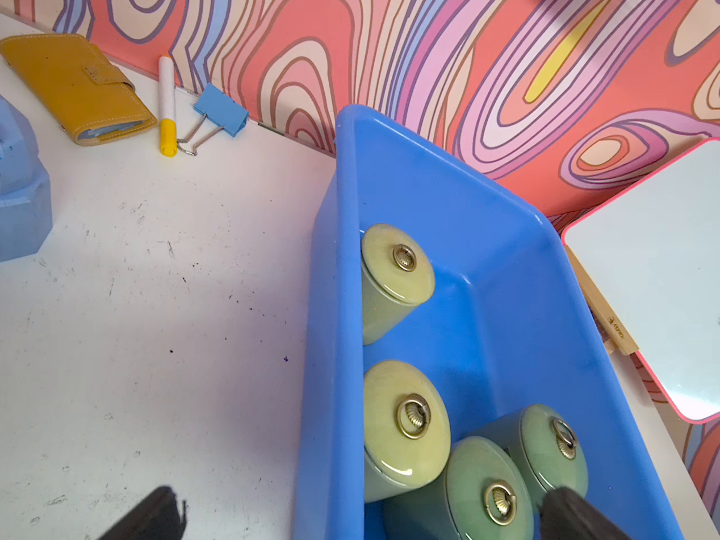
**If the goal is to get the blue basket at pixel (503, 340) nearer the photo's vertical midline, should I tap its right or left side?**
right

**With col = int(2 * x / width), which index would the blue basket at pixel (503, 340) get, column 0 or column 1?**
column 1

